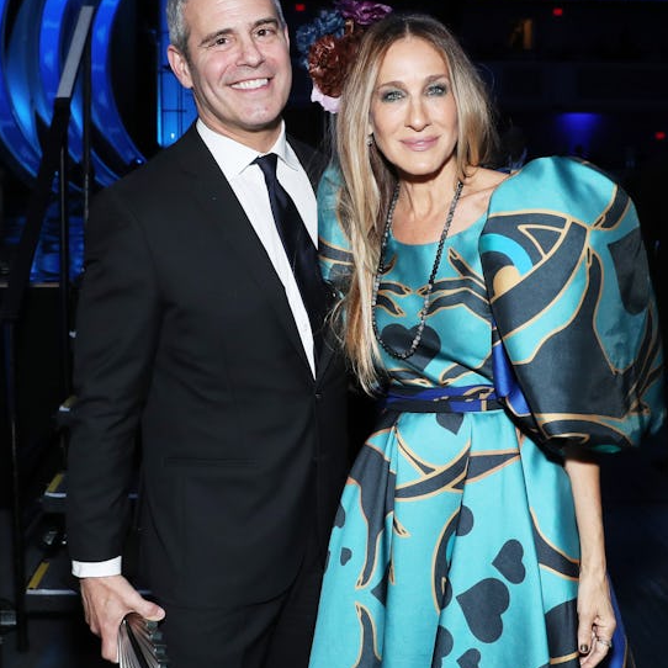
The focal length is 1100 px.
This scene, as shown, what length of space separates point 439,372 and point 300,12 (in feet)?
36.9

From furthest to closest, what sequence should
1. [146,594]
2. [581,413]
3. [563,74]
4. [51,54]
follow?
[563,74], [51,54], [146,594], [581,413]

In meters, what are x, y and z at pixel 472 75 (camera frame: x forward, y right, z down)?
(1.77, 0.22, -0.41)

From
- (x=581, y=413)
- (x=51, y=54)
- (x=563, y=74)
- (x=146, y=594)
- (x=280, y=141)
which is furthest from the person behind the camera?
(x=563, y=74)

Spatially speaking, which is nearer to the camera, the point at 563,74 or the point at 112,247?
the point at 112,247

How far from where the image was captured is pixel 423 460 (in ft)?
5.61

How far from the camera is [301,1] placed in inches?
485

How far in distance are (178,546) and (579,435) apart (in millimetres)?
663

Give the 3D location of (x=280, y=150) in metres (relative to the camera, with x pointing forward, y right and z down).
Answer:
(1.91, -0.09, -0.32)

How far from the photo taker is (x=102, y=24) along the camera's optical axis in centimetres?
925

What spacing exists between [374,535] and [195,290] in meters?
0.48

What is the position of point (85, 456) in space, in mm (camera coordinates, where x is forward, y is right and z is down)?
(1744, -394, 194)

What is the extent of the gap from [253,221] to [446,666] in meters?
0.77

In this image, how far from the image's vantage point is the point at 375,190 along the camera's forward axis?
1.86 m

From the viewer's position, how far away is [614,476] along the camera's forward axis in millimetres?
5227

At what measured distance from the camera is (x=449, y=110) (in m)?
1.74

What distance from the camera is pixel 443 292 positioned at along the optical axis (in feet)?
5.55

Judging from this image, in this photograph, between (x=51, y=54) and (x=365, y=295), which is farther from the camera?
(x=51, y=54)

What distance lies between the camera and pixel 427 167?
1733mm

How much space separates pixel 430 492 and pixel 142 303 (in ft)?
1.74

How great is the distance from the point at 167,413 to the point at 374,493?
1.17ft

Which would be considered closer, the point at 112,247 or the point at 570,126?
the point at 112,247

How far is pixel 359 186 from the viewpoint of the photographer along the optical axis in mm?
1847
